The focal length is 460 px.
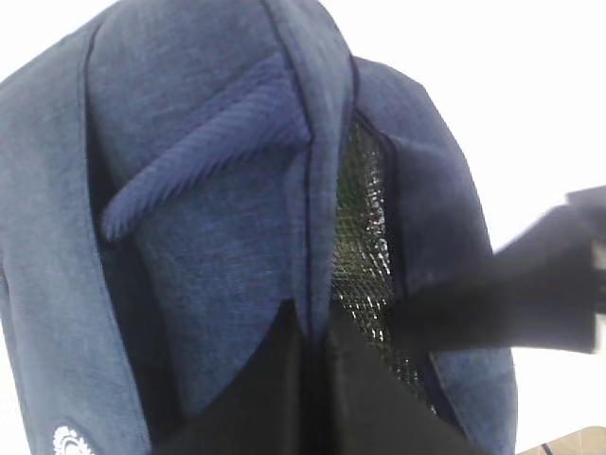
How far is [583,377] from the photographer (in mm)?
329

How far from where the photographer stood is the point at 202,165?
11.0 cm

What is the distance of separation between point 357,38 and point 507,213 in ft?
0.488

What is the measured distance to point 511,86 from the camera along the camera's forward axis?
0.308 metres

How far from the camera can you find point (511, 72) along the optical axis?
1.014ft

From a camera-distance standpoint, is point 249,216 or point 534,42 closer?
point 249,216

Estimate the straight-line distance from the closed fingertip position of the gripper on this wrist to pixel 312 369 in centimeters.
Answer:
2.1

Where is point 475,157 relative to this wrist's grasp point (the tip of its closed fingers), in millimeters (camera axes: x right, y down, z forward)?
(107, -69, 182)

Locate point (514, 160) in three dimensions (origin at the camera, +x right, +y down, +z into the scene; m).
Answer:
(0.137, -0.035, 0.308)

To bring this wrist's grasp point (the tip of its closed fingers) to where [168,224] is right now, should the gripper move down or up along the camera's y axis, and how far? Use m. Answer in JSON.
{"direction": "up", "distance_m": 0.030}

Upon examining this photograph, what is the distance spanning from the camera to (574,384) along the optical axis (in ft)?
1.074

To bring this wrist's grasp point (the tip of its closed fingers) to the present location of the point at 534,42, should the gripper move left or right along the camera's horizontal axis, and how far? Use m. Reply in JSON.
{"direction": "right", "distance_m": 0.151}

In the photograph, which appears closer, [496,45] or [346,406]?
[346,406]

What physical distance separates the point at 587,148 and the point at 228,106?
0.304m

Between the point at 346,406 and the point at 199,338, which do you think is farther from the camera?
the point at 199,338

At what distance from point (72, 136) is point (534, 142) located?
0.941 ft

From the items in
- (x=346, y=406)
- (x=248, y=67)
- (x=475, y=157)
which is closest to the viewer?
(x=346, y=406)

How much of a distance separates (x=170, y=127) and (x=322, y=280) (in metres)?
0.053

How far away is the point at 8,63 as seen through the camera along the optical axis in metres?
0.234

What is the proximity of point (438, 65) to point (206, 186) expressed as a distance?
0.230 meters

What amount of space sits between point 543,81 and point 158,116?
11.32 inches

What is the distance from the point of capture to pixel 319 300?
10.2 cm

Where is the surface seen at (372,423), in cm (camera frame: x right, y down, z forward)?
(1.0, 3.1, 6.8)

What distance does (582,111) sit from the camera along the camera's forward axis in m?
0.323

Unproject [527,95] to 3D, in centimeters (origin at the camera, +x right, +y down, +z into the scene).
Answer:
(14.7, -7.9, 31.2)

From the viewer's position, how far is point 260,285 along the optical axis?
0.113m

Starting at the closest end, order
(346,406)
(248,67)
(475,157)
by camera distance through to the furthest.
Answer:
(346,406)
(248,67)
(475,157)
